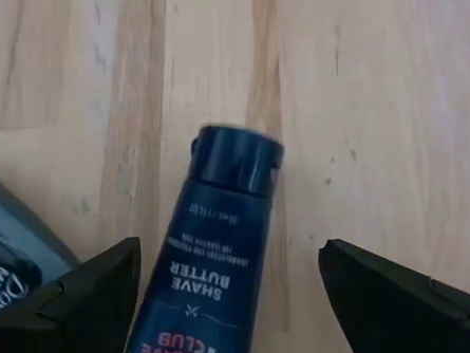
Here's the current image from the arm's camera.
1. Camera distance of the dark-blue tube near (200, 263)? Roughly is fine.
4 inches
